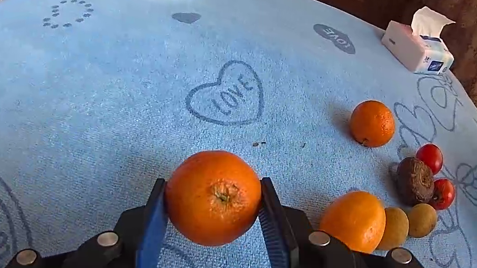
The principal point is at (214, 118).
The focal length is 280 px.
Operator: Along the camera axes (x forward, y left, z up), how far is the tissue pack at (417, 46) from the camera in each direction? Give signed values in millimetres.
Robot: [345, -319, 106]
